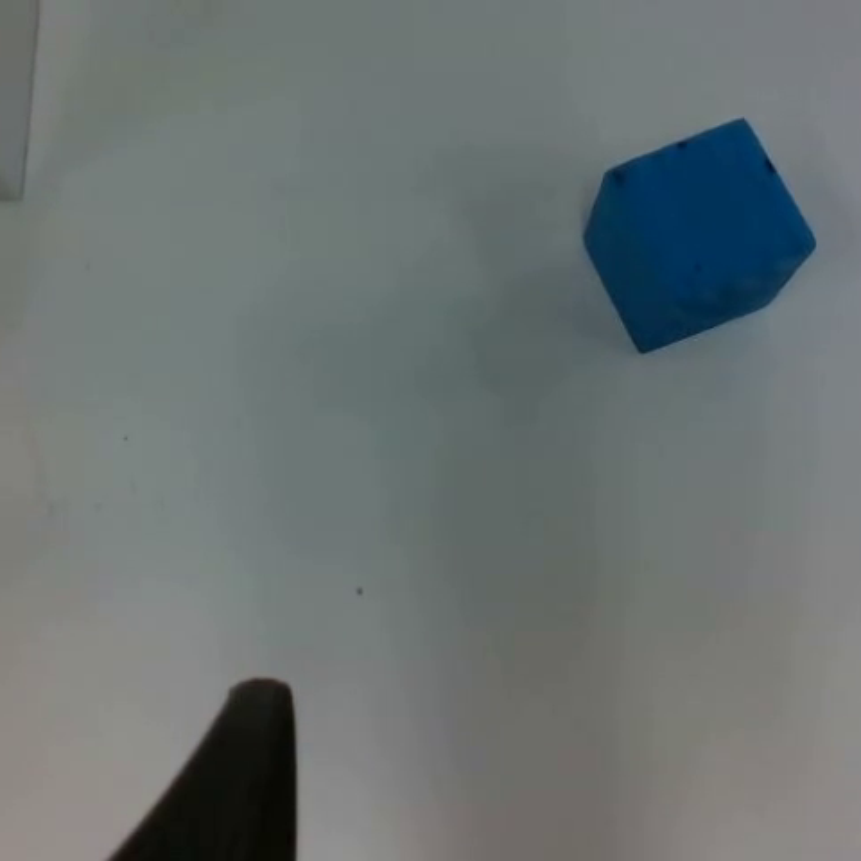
Confirm or deny: the small blue cube block is wider than 4.7cm. (yes/no)
Answer:
Yes.
